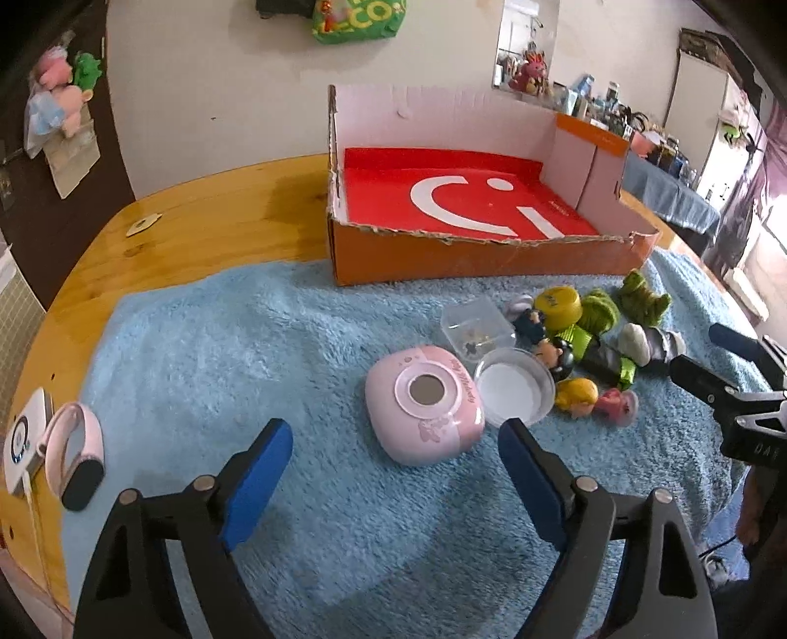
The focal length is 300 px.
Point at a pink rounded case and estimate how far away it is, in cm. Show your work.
Pixel: (426, 411)
Opposite edges: (405, 349), (441, 461)
Size in the image = √((441 − 405)² + (461 − 349)²) = 118 px
True size ≈ 4.9 cm
Distance from the camera = focal length × true size / size in the image = 300 × 4.9 / 118 = 12.5 cm
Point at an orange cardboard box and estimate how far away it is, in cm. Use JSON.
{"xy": [472, 256], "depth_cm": 17.1}
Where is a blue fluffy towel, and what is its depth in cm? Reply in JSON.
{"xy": [207, 354], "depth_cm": 15.1}
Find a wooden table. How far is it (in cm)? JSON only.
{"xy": [212, 217], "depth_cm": 26.4}
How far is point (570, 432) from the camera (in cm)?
13.1
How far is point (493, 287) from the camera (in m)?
0.194
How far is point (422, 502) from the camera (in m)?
0.113
